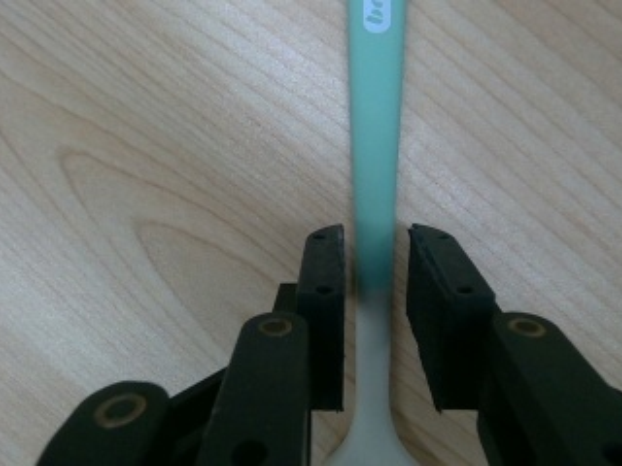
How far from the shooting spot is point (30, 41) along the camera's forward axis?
12.0 cm

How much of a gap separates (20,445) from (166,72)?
0.113 meters

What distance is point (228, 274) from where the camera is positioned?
0.387 feet

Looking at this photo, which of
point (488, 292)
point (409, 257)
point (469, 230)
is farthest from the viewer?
point (469, 230)

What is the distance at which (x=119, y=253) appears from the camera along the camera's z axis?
12.0 centimetres

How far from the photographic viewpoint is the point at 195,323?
0.119m

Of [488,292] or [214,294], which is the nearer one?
[488,292]

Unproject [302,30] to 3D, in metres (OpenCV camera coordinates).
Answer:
(-0.002, -0.054, 0.112)

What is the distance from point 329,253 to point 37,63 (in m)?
0.100

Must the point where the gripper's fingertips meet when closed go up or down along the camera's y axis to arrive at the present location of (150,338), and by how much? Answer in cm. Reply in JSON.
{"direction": "down", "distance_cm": 2.3}

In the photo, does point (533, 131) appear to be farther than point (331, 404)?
Yes

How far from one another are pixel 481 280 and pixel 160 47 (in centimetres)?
10.1

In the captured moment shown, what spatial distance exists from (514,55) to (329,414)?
103 millimetres

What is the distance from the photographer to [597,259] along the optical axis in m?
0.108

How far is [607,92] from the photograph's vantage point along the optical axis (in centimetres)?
10.6

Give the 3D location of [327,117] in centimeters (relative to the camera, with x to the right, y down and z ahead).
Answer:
(0.5, -3.1, 11.3)

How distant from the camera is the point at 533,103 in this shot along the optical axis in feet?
0.353

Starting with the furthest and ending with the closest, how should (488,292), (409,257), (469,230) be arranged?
1. (469,230)
2. (409,257)
3. (488,292)

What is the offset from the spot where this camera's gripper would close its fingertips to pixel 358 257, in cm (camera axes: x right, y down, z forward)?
(-0.6, -0.1, -1.7)

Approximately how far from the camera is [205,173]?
11.7 centimetres

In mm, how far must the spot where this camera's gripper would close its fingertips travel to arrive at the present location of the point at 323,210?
19

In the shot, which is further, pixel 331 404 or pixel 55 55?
pixel 55 55

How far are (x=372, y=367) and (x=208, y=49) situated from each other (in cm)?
9.2

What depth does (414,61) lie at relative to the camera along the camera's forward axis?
0.361ft

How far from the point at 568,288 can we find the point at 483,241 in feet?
0.087

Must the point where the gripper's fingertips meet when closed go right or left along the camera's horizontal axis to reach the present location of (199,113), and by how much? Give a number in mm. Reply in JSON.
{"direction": "left", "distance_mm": 47}

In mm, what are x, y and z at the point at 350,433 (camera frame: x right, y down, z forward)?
(9, 47, 97)
